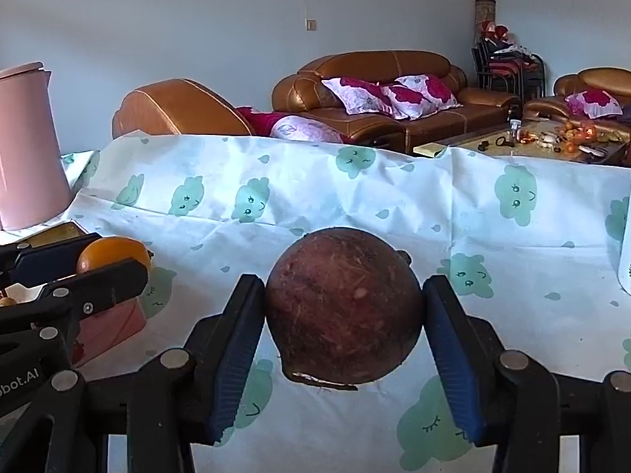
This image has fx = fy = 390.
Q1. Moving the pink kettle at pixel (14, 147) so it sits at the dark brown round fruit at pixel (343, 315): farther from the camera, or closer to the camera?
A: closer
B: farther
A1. A: closer

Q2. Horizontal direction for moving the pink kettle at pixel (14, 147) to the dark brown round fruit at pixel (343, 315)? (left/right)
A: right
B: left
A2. A: right

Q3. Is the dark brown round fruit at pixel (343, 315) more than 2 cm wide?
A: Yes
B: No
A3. A: Yes

